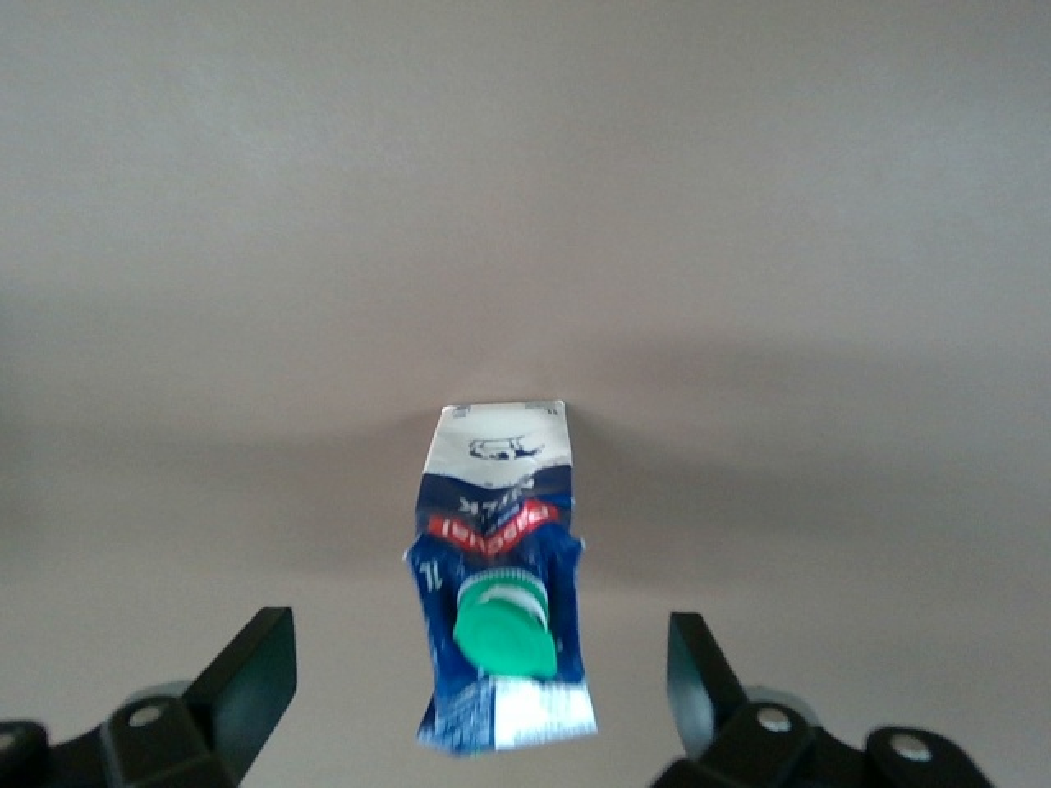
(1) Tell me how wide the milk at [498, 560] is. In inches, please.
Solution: It measures about 2.3 in.
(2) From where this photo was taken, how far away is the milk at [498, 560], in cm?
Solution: It's about 23.3 cm away.
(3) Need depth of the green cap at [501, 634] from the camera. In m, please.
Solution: It's 0.212 m away.
